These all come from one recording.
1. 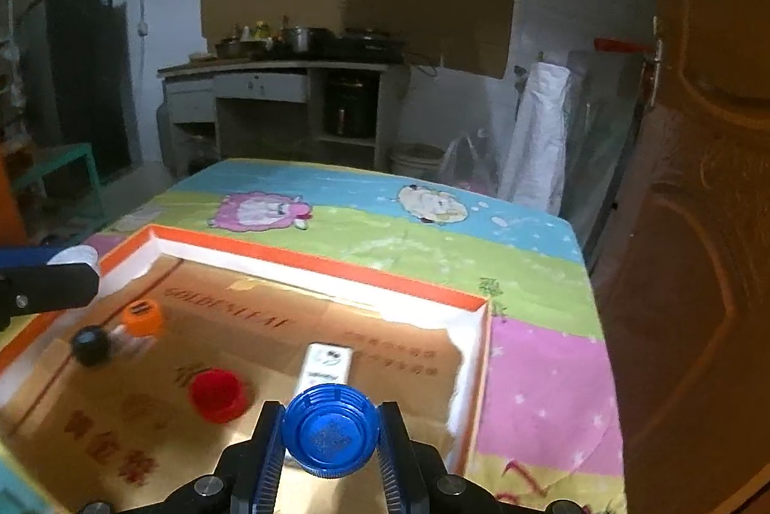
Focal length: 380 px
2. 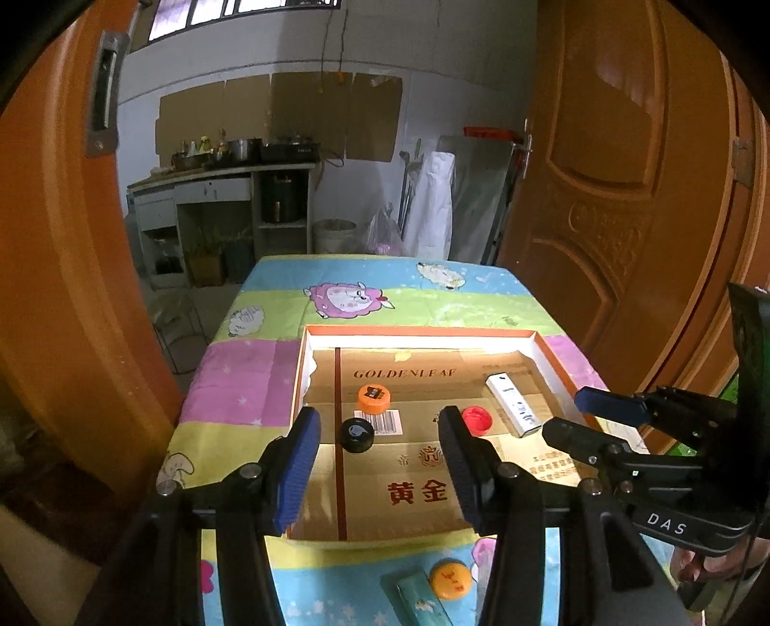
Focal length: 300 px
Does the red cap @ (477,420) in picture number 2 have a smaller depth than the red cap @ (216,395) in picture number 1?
No
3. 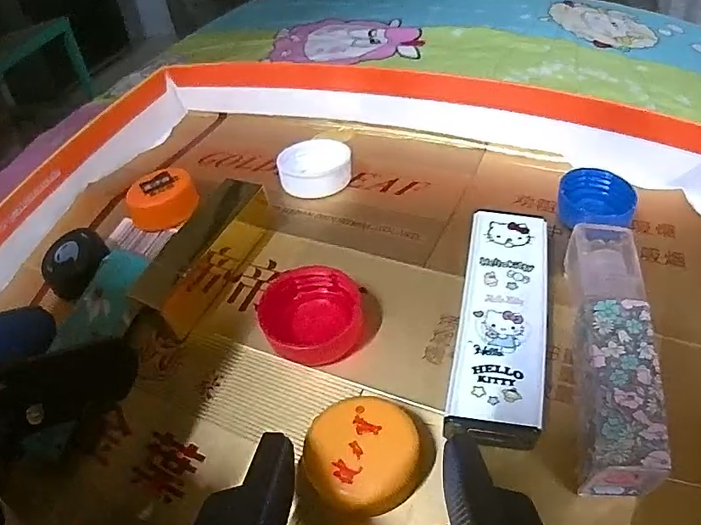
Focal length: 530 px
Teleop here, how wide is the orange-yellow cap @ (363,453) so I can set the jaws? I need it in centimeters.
3.1 cm
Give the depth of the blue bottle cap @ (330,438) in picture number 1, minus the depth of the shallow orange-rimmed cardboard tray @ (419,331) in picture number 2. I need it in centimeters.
-23.0 cm
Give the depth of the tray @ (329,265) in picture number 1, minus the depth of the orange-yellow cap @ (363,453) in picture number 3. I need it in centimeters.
15.3 cm
